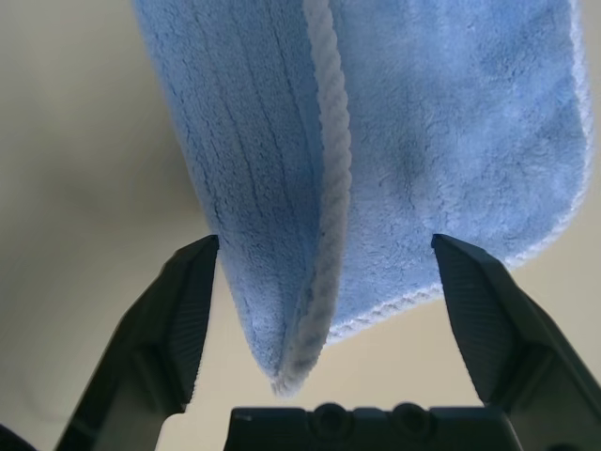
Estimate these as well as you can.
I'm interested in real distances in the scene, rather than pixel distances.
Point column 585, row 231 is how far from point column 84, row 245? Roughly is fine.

24 centimeters

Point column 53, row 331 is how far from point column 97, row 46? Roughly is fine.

12 centimeters

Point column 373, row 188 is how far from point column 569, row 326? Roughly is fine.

15 centimeters

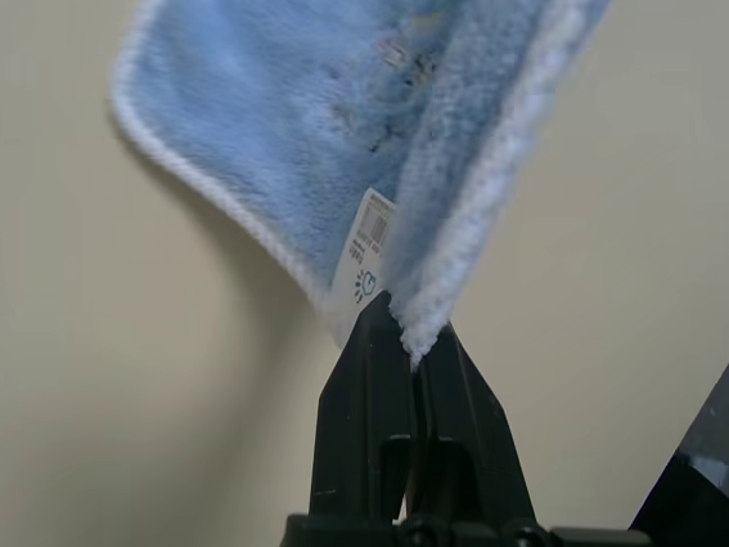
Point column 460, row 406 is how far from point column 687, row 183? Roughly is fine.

19 centimeters

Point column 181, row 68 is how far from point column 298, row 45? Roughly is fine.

5 centimeters

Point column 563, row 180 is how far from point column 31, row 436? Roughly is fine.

27 centimeters

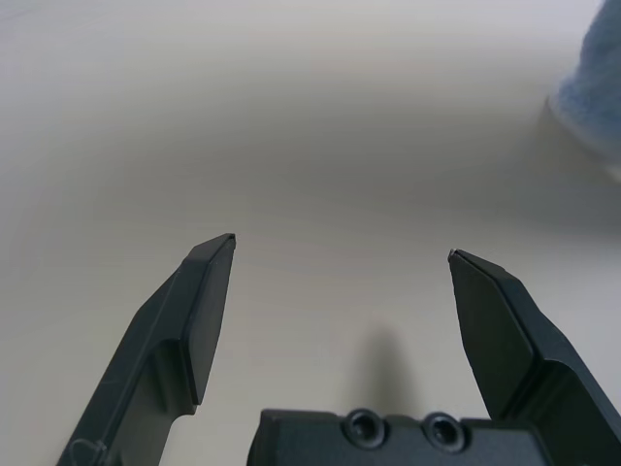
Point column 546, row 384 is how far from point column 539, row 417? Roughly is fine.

1 centimeter

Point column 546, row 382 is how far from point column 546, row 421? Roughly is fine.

1 centimeter

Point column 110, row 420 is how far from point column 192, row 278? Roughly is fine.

4 centimeters

